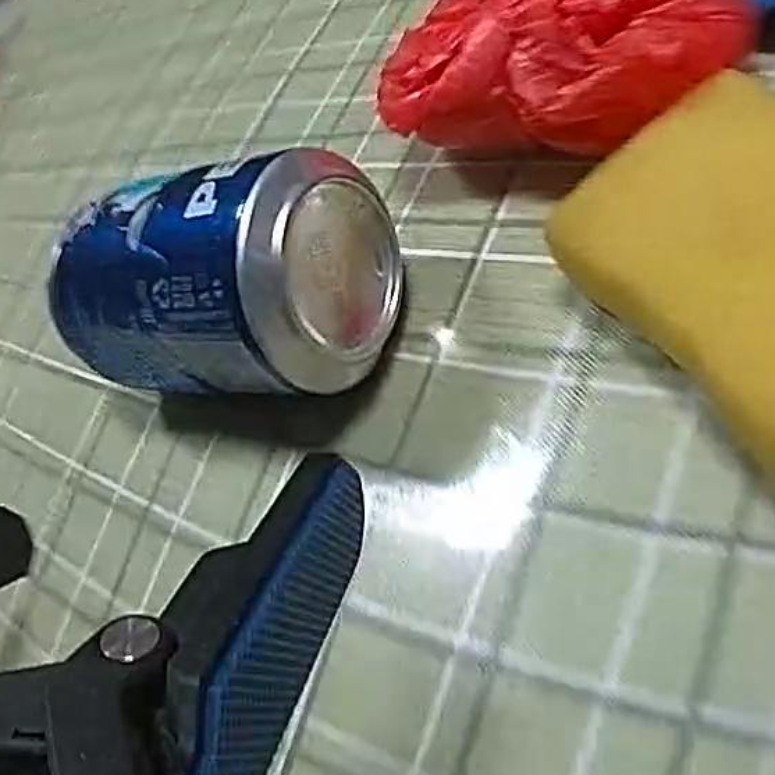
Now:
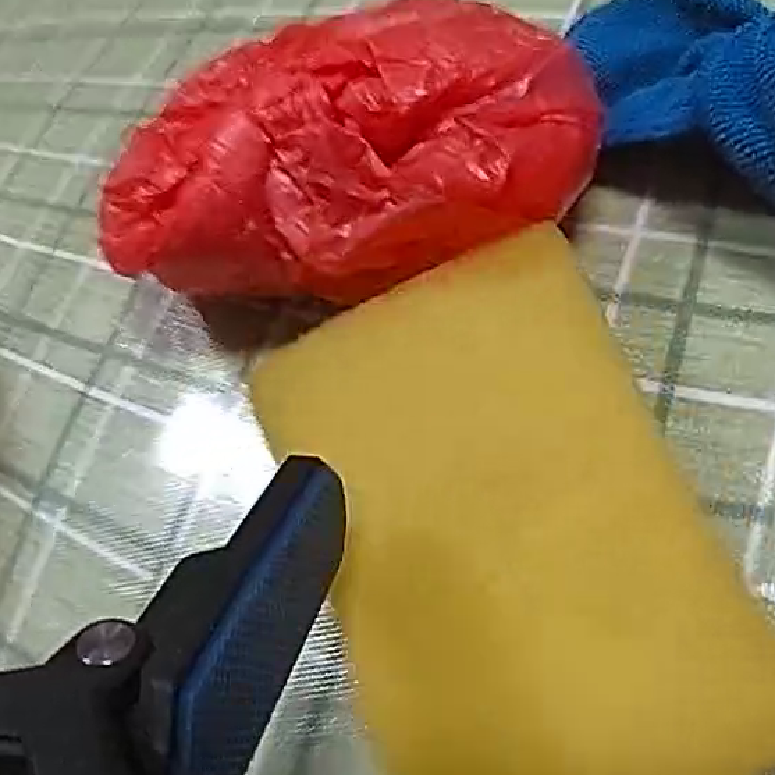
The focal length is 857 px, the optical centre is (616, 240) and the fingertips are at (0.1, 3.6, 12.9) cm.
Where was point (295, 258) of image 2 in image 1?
[529, 112]
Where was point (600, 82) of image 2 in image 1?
out of view
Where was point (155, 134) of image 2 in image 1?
[422, 32]
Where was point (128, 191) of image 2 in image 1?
[403, 71]
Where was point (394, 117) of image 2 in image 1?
[601, 14]
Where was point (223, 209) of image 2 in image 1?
[476, 79]
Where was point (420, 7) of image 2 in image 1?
out of view
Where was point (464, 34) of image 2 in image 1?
out of view
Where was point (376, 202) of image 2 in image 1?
[589, 71]
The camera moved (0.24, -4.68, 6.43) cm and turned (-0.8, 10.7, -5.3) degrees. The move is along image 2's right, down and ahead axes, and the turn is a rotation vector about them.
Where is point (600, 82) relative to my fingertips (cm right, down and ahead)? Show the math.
In image 1: out of view, so can't triangulate
Depth ~ 19.1 cm
Right of the camera = (x - centre x) * depth / focal length = (600 - 616) * 19.1 / 857 = -0.4 cm
Down from the camera = (y - centre y) * depth / focal length = (82 - 240) * 19.1 / 857 = -3.5 cm
Offset = (right, down, depth) - fingertips = (-0.4, -3.5, 19.1) - (0.1, 3.6, 12.9) = (-0.5, -7.1, 6.2) cm
Between the fingers? no
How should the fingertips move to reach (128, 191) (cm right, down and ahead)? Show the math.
In image 1: (403, 71)
Lens distortion: large, but it mostly cancels out here
Without the rotation = (403, 71) rotated by (0.8, -10.7, 5.3) degrees = (241, 19)
Shift in y = 19 - 191 = -172 px
Pixels from centre = 19 - 240 = -221 px
Depth = (focal length * move down - pixels from centre * move ahead) / shift = (857 * (-4.68) - (-221) * 6.43) / (-172) = (-4010.76 - (-1421.03)) / (-172) = -2589.73 / (-172) = 15.1 cm
Right of the camera ~ -9.8 cm
Down from the camera ~ -1.0 cm
Offset = (right, down, depth) - fingertips = (-9.8, -1.0, 15.1) - (0.1, 3.6, 12.9) = (-9.9, -4.6, 2.2) cm
Between the fingers? no
